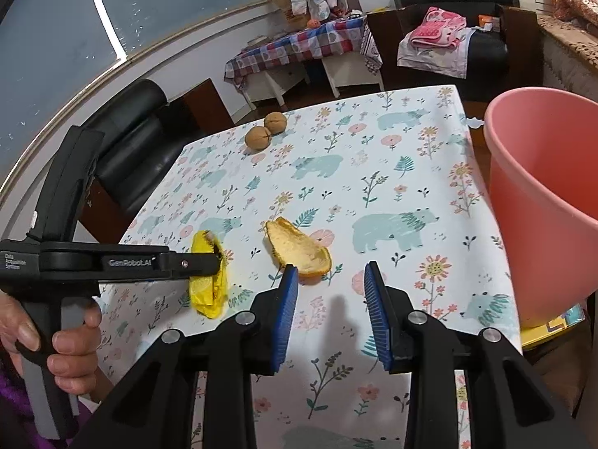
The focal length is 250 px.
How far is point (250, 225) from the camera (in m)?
0.245
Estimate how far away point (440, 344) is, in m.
0.063
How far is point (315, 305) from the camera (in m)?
0.164
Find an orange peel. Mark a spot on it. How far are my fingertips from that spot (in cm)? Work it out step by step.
Where the fingertips would meet: pixel (332, 275), depth ≈ 12.9 cm
Orange peel: pixel (299, 249), depth ≈ 18.8 cm
Ahead = object depth - fingertip depth = 18.8 - 12.9 = 5.9 cm
Right of the fingertips ≈ -2.5 cm
Down from the fingertips ≈ -0.4 cm
Total distance = √(ahead² + right² + down²) = √(5.9² + (-2.5)² + (-0.4)²) = 6.4 cm
